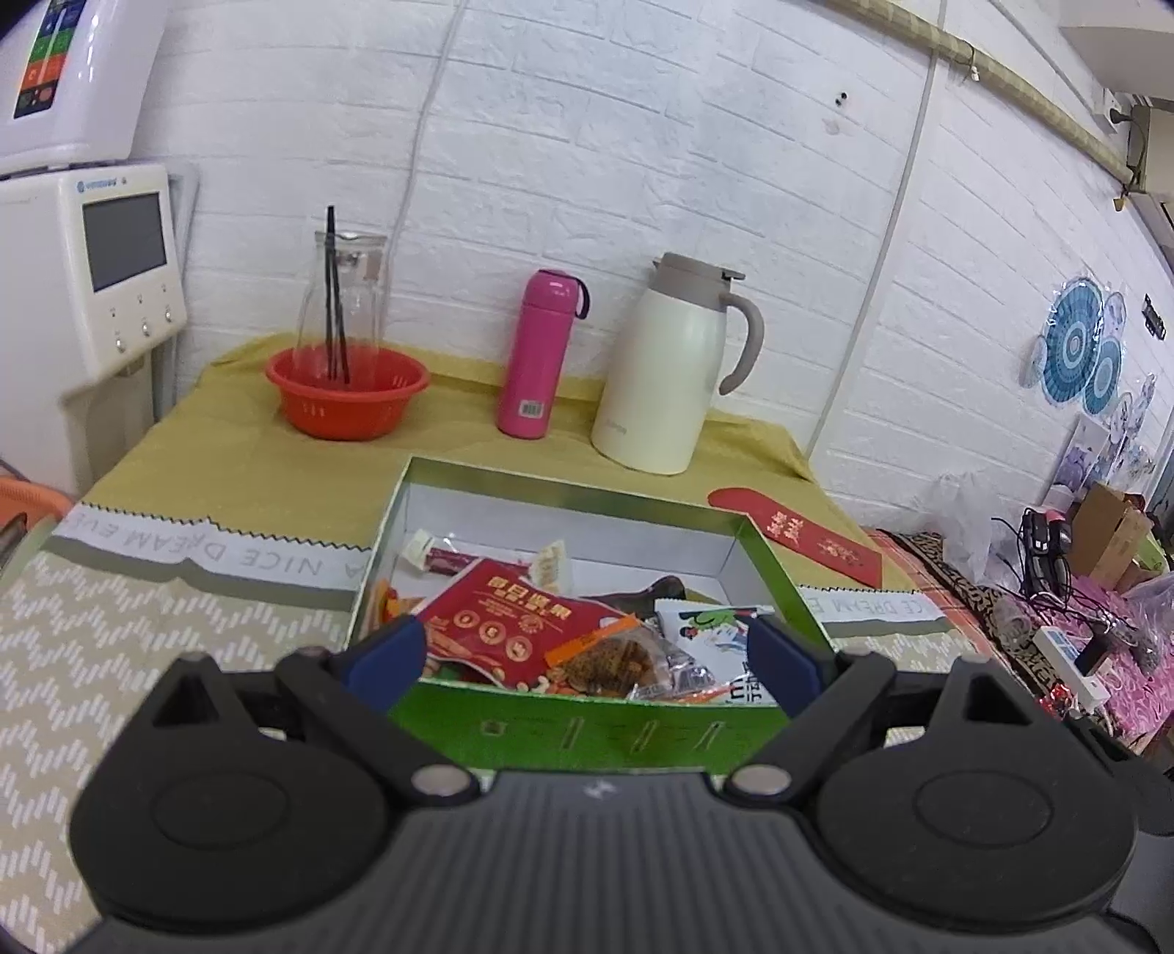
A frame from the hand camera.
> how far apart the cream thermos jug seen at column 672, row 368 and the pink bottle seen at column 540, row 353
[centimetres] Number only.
15.1
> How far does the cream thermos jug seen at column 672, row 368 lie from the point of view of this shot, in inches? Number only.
24.0
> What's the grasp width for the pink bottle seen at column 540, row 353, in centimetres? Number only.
6.4
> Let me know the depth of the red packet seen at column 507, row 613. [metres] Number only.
0.314
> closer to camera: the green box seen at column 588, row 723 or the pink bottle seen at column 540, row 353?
green box
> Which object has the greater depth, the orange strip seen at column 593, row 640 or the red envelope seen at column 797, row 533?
red envelope
